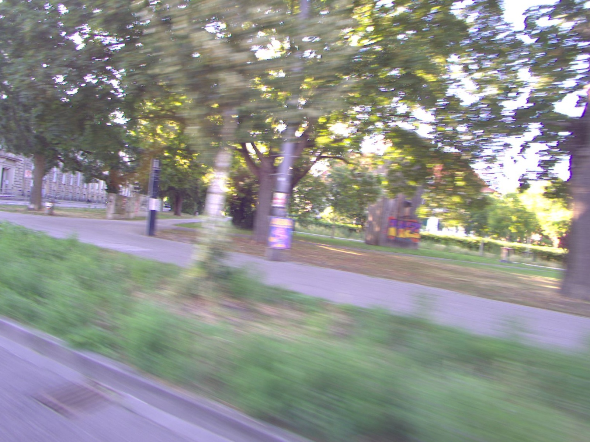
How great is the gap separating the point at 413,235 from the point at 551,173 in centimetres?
1212

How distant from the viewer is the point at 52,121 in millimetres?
13050

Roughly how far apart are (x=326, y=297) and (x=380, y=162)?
474 inches

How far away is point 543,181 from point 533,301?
943 cm

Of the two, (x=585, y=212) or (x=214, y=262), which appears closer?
(x=214, y=262)

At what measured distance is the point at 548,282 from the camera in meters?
14.4

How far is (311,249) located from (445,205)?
585 centimetres

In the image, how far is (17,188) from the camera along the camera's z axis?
46834mm

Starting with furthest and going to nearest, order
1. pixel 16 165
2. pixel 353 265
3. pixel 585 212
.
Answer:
pixel 16 165, pixel 353 265, pixel 585 212

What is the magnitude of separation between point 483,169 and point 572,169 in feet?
23.5

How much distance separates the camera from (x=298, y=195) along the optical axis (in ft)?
97.6

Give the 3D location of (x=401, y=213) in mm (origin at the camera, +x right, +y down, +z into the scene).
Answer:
(7809, -564, 27143)

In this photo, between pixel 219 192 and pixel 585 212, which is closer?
pixel 219 192

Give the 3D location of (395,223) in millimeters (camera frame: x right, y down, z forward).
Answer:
(7338, 160, 27049)

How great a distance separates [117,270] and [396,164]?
46.1ft

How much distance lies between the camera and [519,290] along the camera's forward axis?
32.5ft

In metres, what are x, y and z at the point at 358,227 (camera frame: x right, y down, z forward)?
(7.66, 0.73, 44.22)

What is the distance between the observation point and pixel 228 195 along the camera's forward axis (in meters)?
23.6

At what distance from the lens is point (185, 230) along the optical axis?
63.7 ft

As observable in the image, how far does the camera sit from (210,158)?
5.23 metres

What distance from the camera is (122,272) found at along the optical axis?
6257 millimetres

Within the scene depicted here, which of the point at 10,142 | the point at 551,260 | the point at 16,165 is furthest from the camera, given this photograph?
the point at 16,165

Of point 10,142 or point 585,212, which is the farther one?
point 10,142
